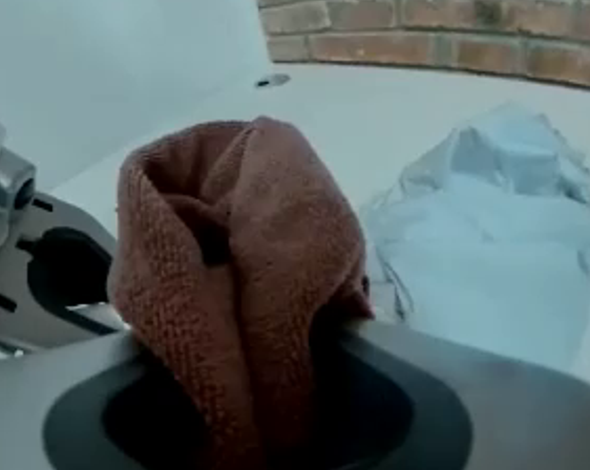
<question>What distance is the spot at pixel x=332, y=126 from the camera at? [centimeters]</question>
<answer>Depth: 37.6 cm.</answer>
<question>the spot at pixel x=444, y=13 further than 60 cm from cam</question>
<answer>no</answer>
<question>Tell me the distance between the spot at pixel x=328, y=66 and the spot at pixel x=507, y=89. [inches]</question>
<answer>12.3 in or so.</answer>
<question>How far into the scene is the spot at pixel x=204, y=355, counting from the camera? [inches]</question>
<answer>The depth is 3.1 in.</answer>
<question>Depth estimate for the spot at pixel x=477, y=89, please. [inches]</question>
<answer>14.8 in.</answer>
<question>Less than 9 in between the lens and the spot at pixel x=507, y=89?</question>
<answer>no</answer>
